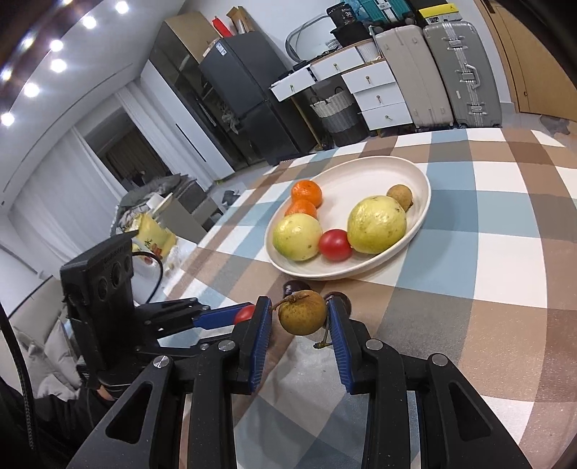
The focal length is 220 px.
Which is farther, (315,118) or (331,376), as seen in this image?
(315,118)

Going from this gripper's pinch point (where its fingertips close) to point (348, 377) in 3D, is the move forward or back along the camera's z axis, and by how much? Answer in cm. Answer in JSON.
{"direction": "back", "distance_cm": 6.4}

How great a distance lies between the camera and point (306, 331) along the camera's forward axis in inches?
4.35

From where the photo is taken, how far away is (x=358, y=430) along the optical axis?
4.41 inches

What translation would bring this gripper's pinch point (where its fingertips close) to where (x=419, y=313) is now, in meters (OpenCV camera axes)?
(0.095, 0.014, 0.023)

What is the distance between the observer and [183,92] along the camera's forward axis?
7.436ft

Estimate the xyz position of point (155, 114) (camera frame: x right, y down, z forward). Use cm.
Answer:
(-249.7, -234.2, 269.5)

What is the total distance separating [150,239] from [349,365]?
1132 mm

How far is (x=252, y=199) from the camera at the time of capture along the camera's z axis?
518 millimetres

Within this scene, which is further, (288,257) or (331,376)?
(288,257)

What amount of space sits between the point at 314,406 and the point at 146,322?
0.517 ft

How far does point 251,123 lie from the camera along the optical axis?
6.923 feet

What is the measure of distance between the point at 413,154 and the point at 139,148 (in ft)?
14.922

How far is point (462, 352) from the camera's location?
0.112 m

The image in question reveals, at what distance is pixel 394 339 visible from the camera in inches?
5.91

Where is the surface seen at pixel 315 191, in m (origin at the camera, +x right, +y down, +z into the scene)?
(0.023, -0.084, 0.311)

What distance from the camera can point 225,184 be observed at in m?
3.195

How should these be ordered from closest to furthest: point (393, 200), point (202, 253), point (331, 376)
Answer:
point (331, 376) < point (393, 200) < point (202, 253)

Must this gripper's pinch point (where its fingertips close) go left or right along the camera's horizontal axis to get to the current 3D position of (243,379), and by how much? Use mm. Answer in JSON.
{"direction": "left", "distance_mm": 19}

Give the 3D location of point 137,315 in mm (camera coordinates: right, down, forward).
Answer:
(-150, 61, 158)

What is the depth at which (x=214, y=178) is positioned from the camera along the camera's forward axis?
357.1 cm

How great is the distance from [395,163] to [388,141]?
5.93 inches

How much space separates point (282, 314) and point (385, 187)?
0.772 feet

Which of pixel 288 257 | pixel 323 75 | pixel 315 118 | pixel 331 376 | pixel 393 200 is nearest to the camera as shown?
pixel 331 376

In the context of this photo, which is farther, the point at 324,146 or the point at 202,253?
the point at 324,146

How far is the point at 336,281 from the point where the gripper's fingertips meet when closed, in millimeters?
98

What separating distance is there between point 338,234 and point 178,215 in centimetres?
146.5
